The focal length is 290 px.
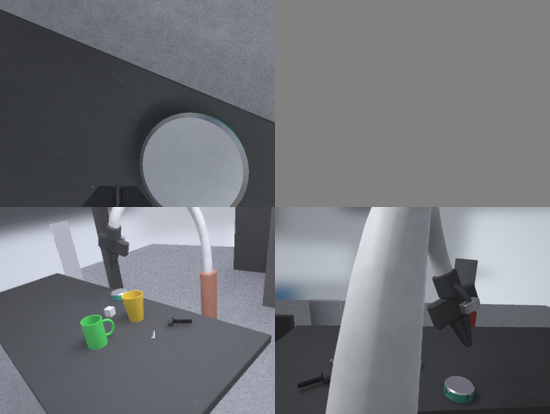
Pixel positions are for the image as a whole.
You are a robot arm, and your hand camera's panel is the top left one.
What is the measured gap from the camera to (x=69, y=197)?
0.302 metres

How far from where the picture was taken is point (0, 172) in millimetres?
332

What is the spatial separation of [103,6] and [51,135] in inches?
42.95

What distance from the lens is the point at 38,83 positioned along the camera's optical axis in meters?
0.322

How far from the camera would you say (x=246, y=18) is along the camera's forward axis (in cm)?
109.9

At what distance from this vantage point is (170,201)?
9.23 inches

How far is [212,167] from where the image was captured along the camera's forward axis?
0.741ft

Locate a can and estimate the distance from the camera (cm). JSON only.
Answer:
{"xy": [194, 167], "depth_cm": 23.0}

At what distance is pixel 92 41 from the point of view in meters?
1.300

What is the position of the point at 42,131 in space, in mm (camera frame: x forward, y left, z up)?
(317, 105, -30)

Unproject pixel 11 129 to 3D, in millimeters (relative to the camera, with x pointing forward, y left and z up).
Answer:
(330, 145, -30)

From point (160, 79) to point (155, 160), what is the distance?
0.079 meters

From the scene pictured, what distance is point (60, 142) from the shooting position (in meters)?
0.309
